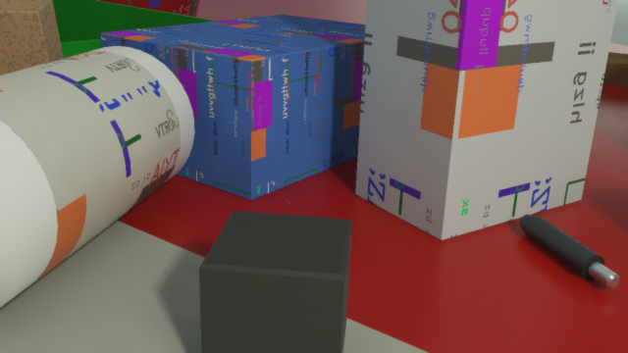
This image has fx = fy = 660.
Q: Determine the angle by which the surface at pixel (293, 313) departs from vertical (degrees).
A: 0°
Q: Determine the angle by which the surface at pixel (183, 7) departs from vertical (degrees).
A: 13°
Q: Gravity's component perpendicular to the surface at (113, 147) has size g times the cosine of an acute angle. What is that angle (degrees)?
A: 71°
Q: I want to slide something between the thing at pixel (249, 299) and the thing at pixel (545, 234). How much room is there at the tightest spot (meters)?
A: 0.091 m
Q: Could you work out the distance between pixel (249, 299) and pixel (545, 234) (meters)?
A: 0.139 m
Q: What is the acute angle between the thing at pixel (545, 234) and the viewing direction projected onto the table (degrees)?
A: 17°
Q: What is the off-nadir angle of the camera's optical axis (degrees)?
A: 70°
